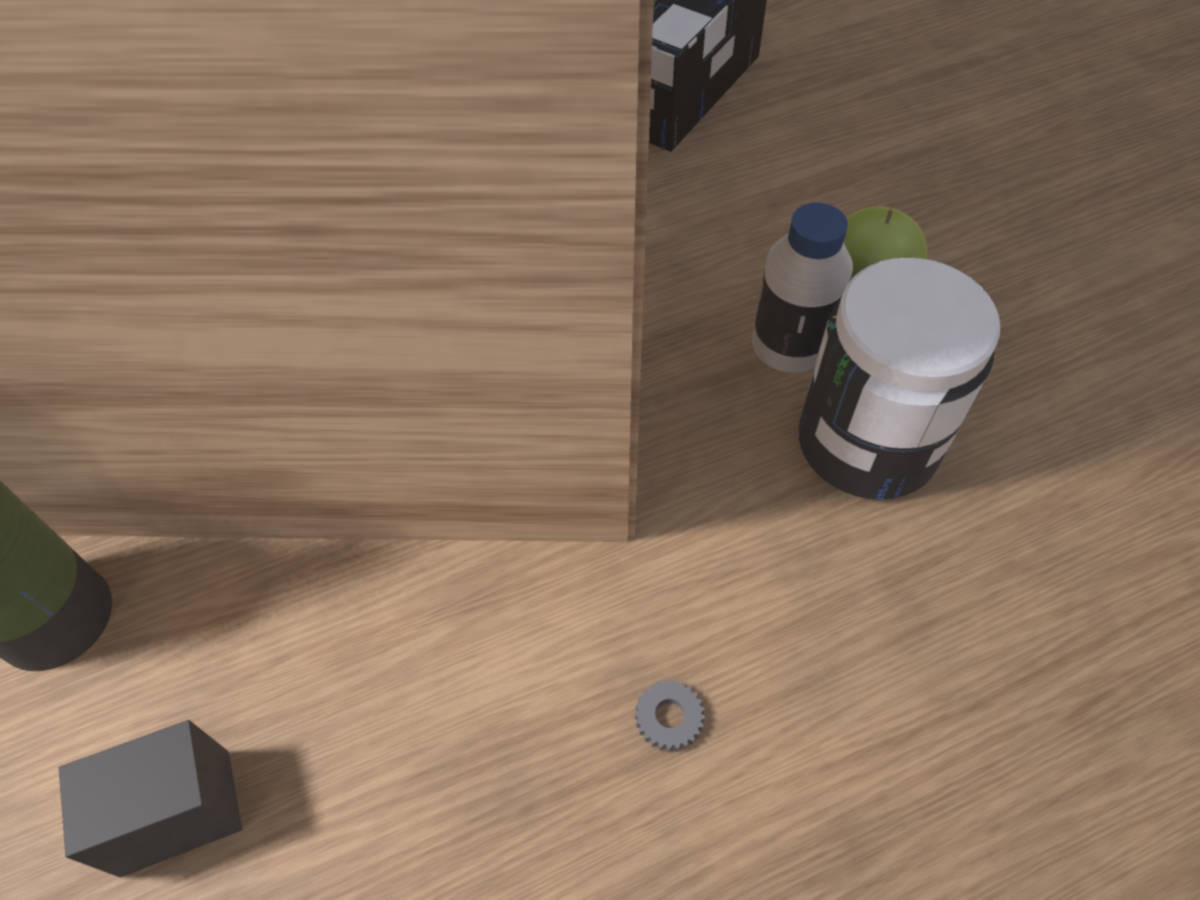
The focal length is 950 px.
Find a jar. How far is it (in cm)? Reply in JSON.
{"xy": [896, 376], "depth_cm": 44.2}
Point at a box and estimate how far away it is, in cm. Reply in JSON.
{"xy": [698, 60], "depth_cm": 65.7}
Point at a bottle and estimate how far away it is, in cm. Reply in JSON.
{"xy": [802, 288], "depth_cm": 52.2}
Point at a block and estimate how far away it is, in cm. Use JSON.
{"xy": [148, 800], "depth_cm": 39.9}
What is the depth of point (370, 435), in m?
0.436
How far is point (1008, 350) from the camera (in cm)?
58.8
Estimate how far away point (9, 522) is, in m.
0.417
